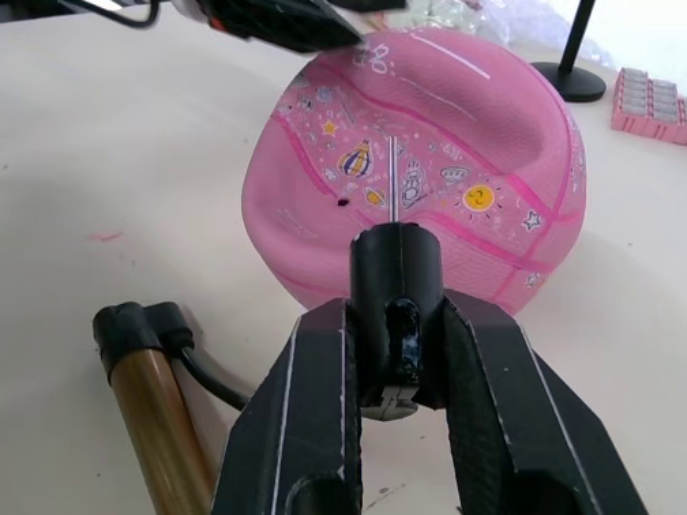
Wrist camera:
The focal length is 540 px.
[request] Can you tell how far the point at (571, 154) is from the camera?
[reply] Roughly 22.4 cm.
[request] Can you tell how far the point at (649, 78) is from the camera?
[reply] Roughly 61.2 cm.
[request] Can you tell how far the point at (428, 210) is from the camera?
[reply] Roughly 21.7 cm.
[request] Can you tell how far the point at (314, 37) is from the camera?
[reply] Roughly 26.4 cm.
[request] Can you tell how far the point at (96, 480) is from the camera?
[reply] Roughly 22.9 cm.
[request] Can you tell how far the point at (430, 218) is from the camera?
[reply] Roughly 21.3 cm.
